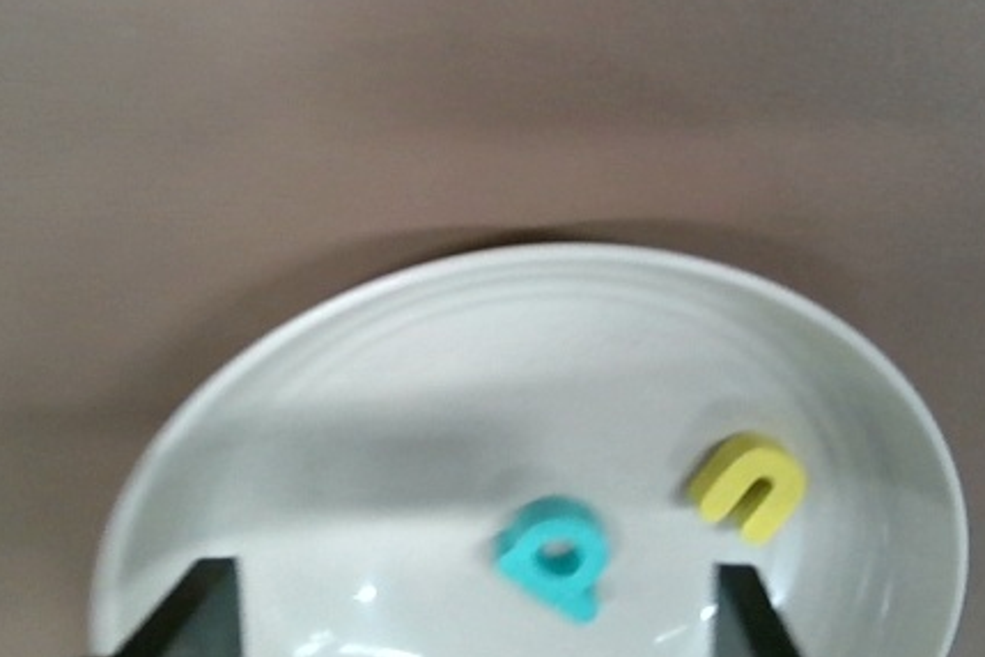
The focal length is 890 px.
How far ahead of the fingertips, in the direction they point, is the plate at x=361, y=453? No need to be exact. About 4 centimeters.
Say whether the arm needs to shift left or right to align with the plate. Left.
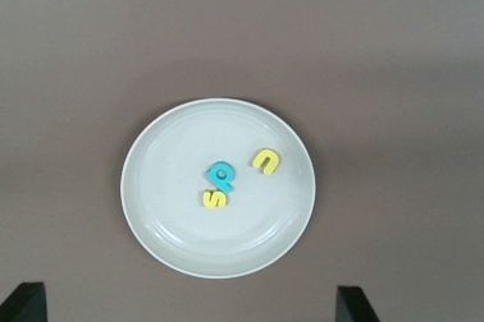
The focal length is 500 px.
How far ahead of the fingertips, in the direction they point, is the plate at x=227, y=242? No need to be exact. About 37 centimeters.
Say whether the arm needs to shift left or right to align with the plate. Right.
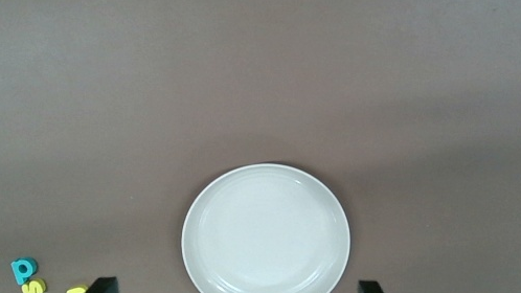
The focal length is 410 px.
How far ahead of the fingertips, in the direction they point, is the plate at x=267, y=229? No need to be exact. About 32 centimeters.
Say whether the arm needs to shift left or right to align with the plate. Right.
